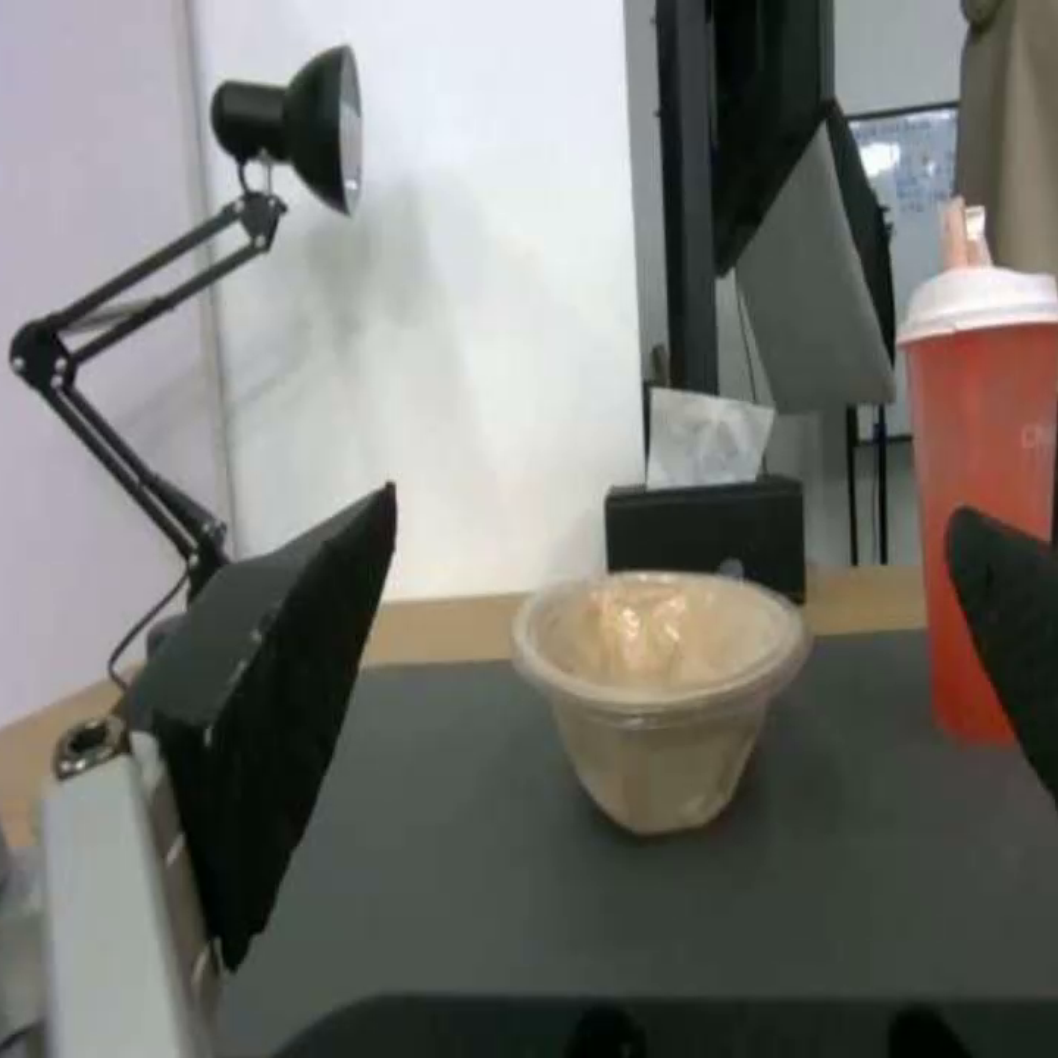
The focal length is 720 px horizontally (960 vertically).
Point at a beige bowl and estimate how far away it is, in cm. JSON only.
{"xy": [710, 641], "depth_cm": 43.4}
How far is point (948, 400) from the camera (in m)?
0.378
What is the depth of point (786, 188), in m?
1.807
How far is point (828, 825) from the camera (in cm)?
34.1
